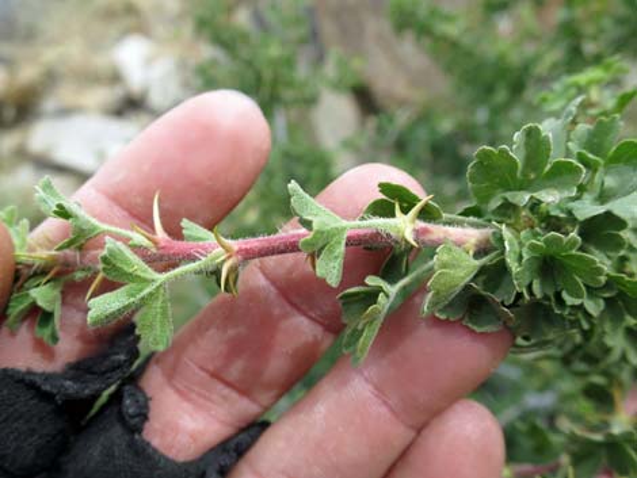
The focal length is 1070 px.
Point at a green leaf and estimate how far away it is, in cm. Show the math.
Location: (522, 172)
Edge pixels: (468, 176), (583, 168)
Size in the image = √((583 − 468)² + (176 − 168)²) = 115 px
Real size ≈ 2.0 cm
Distance = focal length × real size / size in the image = 1070 × 2.0 / 115 = 18.6 cm
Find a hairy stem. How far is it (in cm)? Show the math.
Location: (263, 247)
Edge pixels: (19, 259), (491, 230)
Size in the image = √((491 − 19)² + (259 − 230)²) = 473 px
Real size ≈ 8.3 cm
Distance = focal length × real size / size in the image = 1070 × 8.3 / 473 = 18.8 cm
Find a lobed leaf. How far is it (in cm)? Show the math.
Location: (320, 234)
Edge pixels: (294, 182), (339, 282)
Size in the image = √((339 − 294)² + (282 − 182)²) = 110 px
Real size ≈ 1.8 cm
Distance = focal length × real size / size in the image = 1070 × 1.8 / 110 = 17.5 cm
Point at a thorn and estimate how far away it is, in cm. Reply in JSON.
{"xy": [412, 220], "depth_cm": 18.4}
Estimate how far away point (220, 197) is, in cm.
22.2
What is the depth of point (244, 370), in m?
0.226
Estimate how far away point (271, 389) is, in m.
0.230
